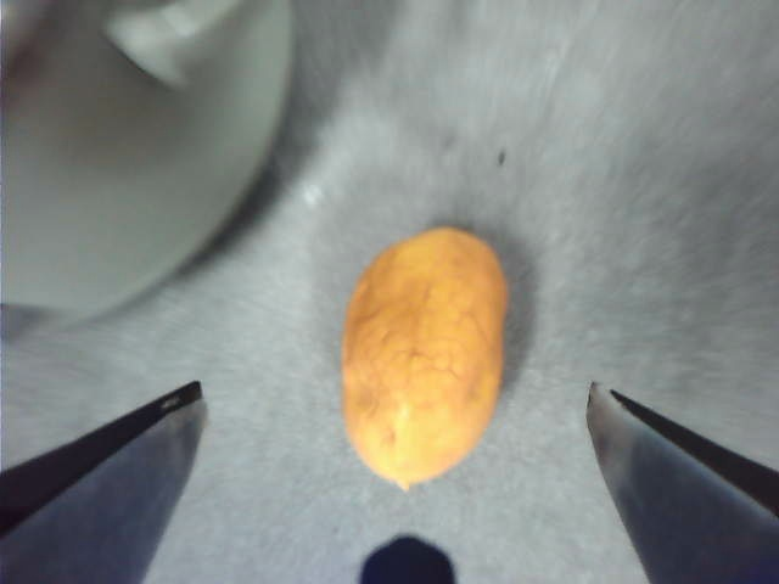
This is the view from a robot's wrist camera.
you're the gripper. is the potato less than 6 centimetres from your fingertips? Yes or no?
Yes
